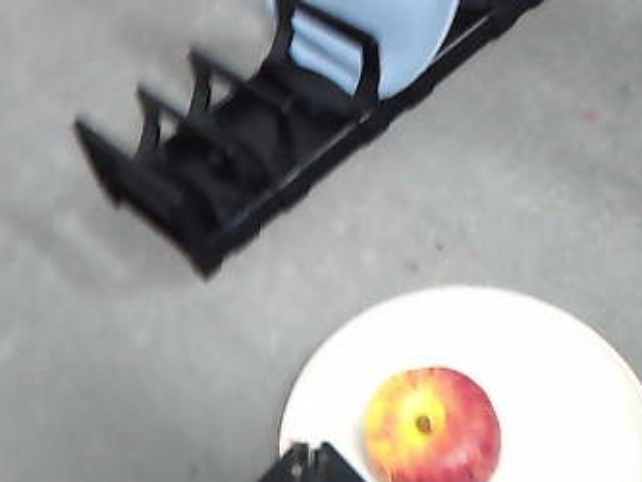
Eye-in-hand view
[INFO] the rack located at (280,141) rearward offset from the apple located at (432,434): 18 centimeters
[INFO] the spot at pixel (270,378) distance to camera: 54 centimeters
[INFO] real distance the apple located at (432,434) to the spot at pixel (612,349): 12 centimeters
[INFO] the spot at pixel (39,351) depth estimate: 58 centimeters
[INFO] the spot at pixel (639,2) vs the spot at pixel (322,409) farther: the spot at pixel (639,2)
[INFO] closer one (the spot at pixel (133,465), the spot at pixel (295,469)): the spot at pixel (295,469)
